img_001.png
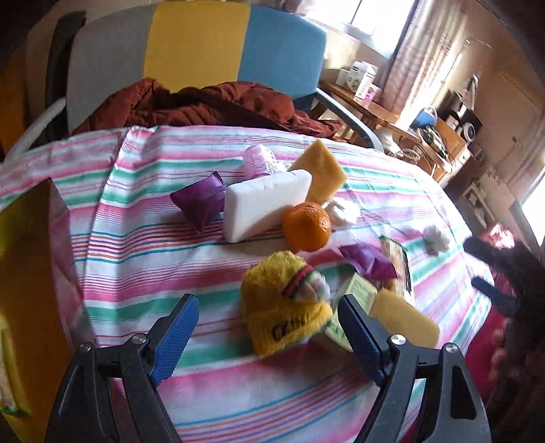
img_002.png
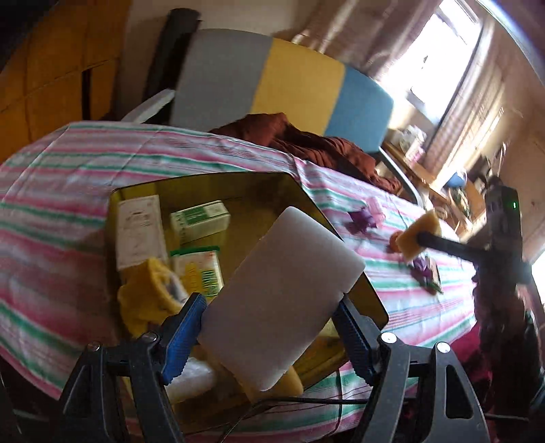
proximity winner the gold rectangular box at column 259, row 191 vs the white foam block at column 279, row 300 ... The white foam block.
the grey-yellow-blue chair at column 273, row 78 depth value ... 752 mm.
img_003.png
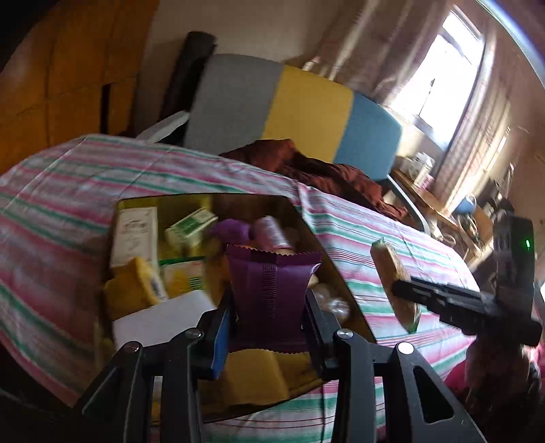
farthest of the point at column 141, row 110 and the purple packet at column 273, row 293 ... The point at column 141, row 110.
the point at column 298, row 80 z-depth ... 790 mm.
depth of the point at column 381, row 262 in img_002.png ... 354 mm.
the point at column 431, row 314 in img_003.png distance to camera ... 336 mm.
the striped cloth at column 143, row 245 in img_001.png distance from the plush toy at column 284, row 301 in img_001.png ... 138 mm.
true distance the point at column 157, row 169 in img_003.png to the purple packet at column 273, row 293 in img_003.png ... 429 mm.
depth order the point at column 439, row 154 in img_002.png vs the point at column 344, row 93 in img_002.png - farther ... The point at column 439, row 154 in img_002.png.
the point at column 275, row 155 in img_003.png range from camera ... 616 mm.
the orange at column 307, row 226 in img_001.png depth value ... 194 mm.
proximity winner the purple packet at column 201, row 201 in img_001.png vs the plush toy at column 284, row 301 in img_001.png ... The plush toy.
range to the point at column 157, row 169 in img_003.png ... 400 mm.
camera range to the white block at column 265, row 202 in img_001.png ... 187 mm.
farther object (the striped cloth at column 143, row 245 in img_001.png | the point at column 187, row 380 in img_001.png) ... The striped cloth at column 143, row 245 in img_001.png.
